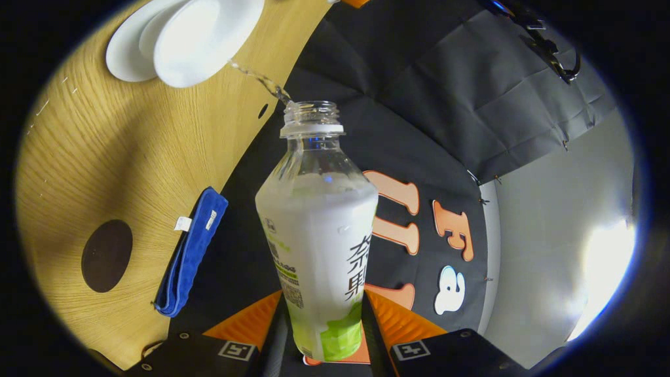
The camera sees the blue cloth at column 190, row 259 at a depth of 34.5cm.
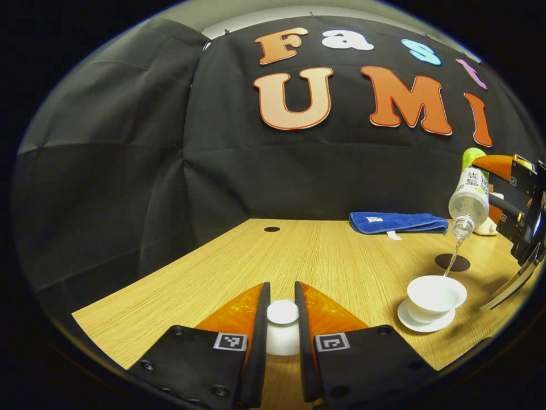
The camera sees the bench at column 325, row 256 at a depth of 41.3cm.
